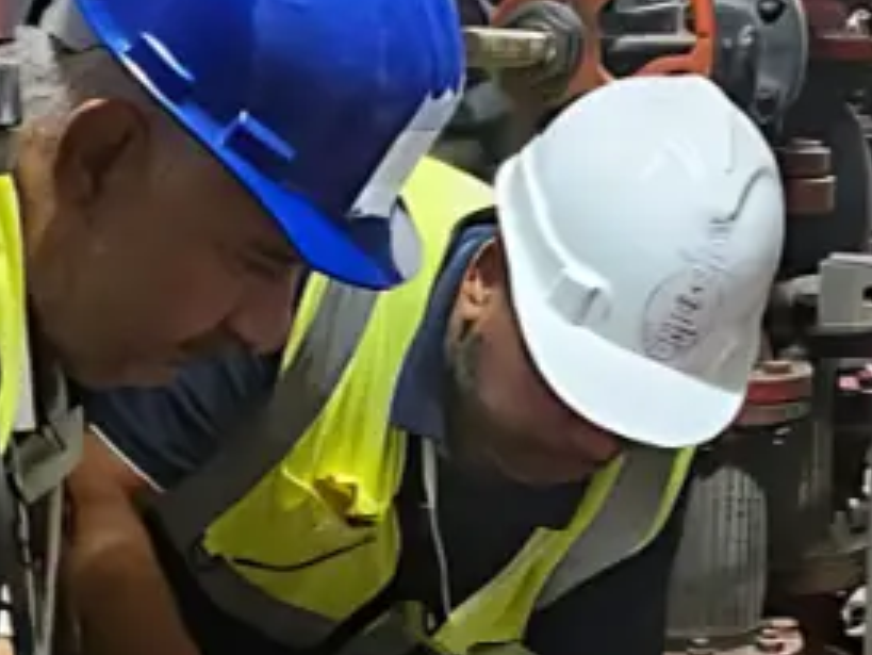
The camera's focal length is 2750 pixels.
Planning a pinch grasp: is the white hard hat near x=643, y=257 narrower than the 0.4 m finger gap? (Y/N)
Y

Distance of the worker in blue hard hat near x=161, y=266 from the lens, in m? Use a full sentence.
The range from the camera to the worker in blue hard hat near x=161, y=266 is 1.524 m.

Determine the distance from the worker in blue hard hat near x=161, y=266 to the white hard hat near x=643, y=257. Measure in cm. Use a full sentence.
A string stretched from the worker in blue hard hat near x=161, y=266 to the white hard hat near x=643, y=257 would measure 44.9 cm.

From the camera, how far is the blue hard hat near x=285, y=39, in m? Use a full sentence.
The blue hard hat near x=285, y=39 sits 1.437 m from the camera.

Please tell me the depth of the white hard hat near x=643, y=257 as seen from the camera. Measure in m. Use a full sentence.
Measured from the camera, the white hard hat near x=643, y=257 is 1.858 m away.

